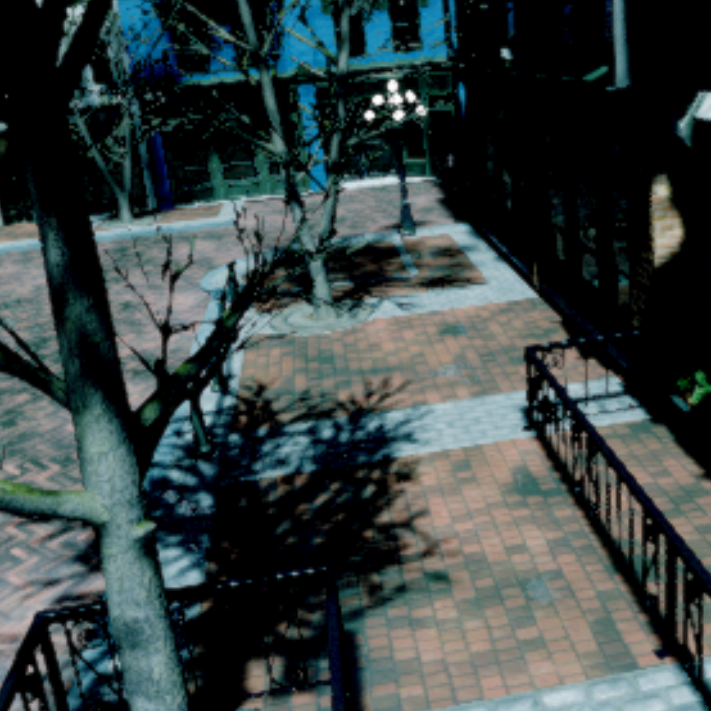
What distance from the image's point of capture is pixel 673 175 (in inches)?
344

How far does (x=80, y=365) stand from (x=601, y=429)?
22.2 ft

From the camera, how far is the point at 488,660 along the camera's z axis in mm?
6462

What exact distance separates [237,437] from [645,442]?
4.92 m

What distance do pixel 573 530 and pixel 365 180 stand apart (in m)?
21.6

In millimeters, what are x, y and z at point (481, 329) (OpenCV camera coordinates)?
(2077, -466, 13155)

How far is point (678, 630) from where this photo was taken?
253 inches

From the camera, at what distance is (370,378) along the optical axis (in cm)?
1185

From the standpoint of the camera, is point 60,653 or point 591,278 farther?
point 591,278

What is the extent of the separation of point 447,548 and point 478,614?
971 millimetres

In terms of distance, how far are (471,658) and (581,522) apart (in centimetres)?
204

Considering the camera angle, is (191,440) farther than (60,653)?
Yes

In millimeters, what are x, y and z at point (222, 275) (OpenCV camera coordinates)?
(-2902, -1870, 18586)

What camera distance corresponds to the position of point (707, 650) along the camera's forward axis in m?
6.20

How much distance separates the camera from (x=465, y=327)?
43.8ft

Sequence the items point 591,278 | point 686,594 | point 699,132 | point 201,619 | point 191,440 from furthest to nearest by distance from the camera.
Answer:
point 591,278 > point 191,440 > point 699,132 > point 201,619 > point 686,594

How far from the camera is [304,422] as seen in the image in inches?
425

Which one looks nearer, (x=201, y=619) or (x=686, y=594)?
(x=686, y=594)

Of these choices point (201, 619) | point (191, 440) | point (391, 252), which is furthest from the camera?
point (391, 252)

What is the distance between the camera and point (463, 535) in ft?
26.3

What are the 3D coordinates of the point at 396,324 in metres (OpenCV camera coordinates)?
(0.75, -0.58, 13.88)

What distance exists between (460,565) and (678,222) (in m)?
4.55

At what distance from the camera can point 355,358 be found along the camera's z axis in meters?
12.7
